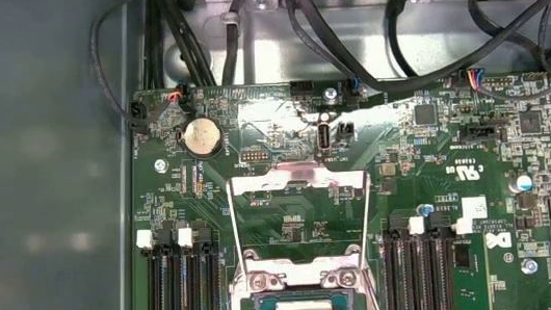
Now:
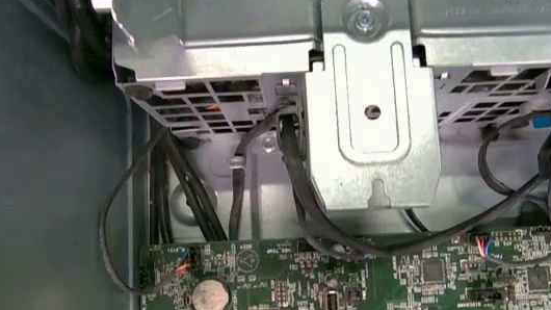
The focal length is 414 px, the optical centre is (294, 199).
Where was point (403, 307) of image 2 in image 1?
[396, 148]
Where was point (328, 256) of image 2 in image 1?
[320, 99]
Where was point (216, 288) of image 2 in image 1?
[208, 126]
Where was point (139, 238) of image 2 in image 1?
[133, 85]
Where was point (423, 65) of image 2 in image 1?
out of view
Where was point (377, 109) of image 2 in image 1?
out of view
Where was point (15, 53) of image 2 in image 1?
out of view
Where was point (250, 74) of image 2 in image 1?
out of view
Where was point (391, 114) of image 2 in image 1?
out of view
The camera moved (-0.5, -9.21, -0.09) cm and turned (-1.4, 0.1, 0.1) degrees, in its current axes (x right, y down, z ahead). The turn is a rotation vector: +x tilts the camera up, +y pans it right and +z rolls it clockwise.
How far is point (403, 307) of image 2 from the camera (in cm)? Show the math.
In image 1: (396, 148)
Lens distortion: small
With the camera's turn undone = (396, 148) rotated by (1.4, -0.1, -0.1) degrees = (395, 138)
Disparity in y = 138 - 307 = -169 px
Pixels from centre = 138 - 199 = -61 px
Depth = (focal length * move down - pixels from centre * move ahead) / disparity = (414 * (-9.21) - (-61) * (-0.09)) / (-169) = (-3812.94 - 5.49) / (-169) = -3818.43 / (-169) = 22.6 cm
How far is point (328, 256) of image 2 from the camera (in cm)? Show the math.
In image 1: (320, 99)
Lens distortion: small
With the camera's turn undone = (320, 99) rotated by (1.4, -0.1, -0.1) degrees = (319, 88)
Disparity in y = 88 - 256 = -168 px
Pixels from centre = 88 - 199 = -111 px
Depth = (focal length * move down - pixels from centre * move ahead) / disparity = (414 * (-9.21) - (-111) * (-0.09)) / (-168) = (-3812.94 - 9.99) / (-168) = -3822.93 / (-168) = 22.8 cm
